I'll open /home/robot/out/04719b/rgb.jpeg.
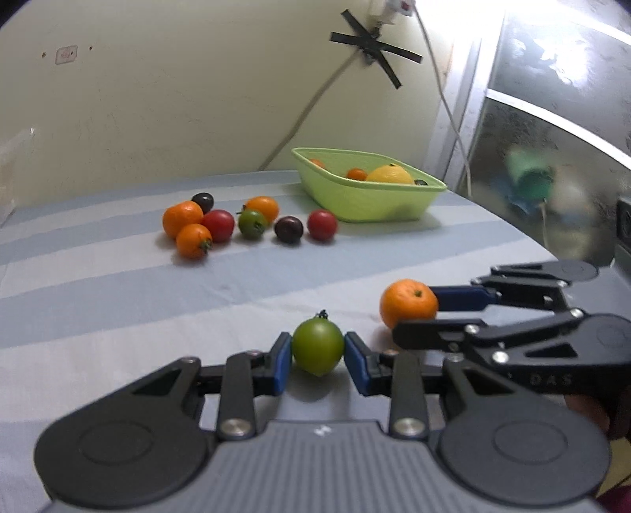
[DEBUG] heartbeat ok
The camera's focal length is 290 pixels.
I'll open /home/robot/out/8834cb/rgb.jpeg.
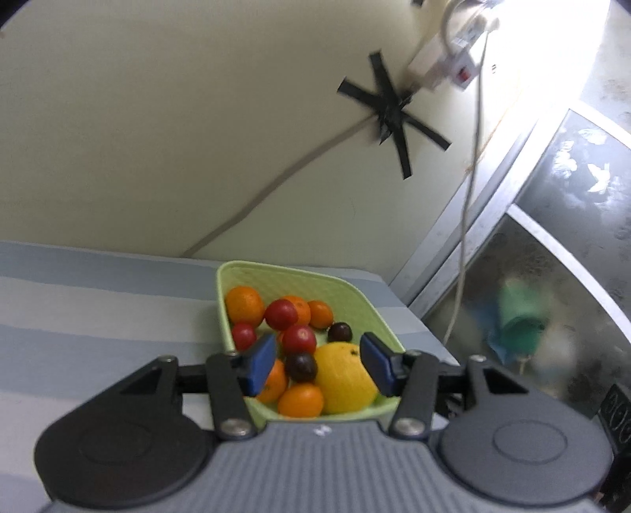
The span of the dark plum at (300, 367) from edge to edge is 2.3 cm.
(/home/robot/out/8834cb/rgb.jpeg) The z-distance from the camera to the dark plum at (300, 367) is 20.4 cm.
